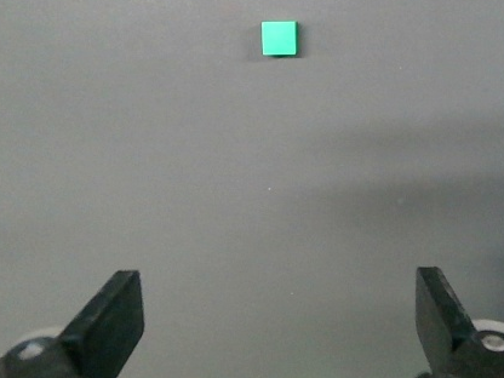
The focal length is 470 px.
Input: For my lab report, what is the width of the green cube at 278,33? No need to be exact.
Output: Around 4 centimeters.
